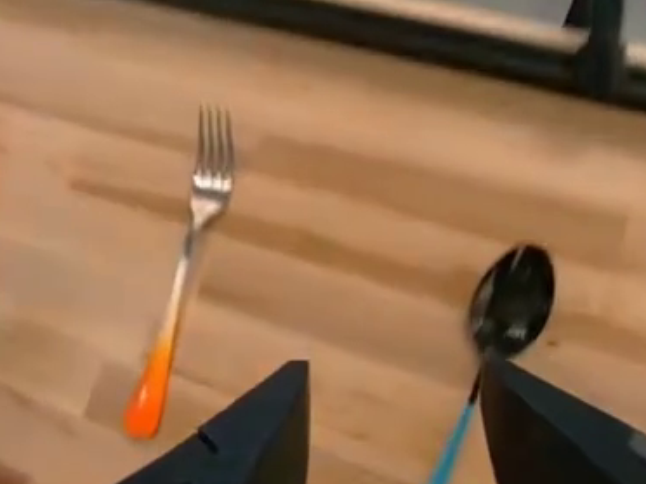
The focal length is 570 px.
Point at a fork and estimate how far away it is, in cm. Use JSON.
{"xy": [212, 177], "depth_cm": 36.1}
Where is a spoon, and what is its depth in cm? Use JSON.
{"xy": [514, 295], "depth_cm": 31.7}
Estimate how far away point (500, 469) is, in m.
0.10
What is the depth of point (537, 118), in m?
0.34
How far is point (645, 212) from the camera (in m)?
0.32
